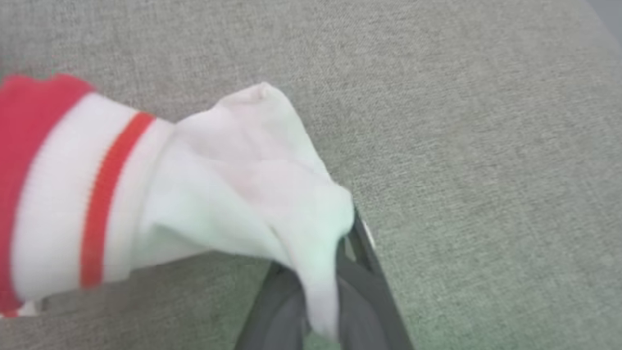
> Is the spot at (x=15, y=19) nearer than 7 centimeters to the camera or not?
no
